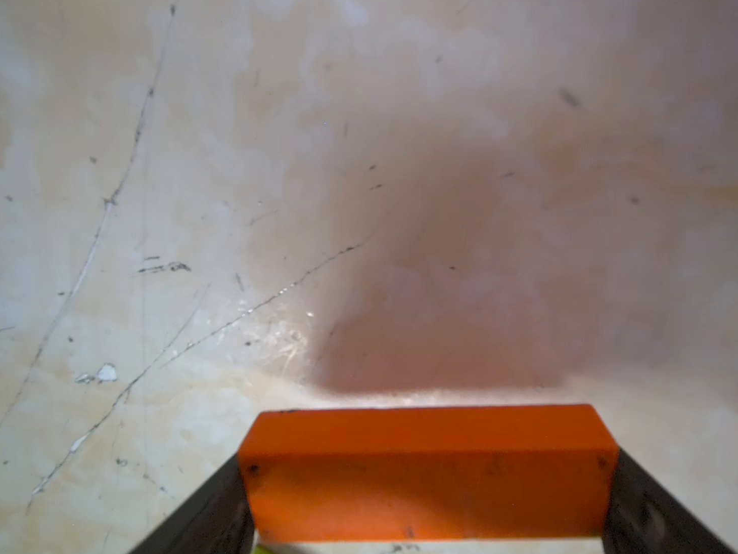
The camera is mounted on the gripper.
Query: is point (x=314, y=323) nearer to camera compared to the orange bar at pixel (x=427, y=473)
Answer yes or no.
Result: no
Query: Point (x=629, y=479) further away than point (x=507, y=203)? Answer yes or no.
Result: no
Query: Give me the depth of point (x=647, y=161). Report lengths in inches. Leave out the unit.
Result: 3.6
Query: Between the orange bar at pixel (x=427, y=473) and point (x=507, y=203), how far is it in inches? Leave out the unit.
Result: 2.9
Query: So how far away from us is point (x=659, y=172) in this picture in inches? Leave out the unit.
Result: 3.6
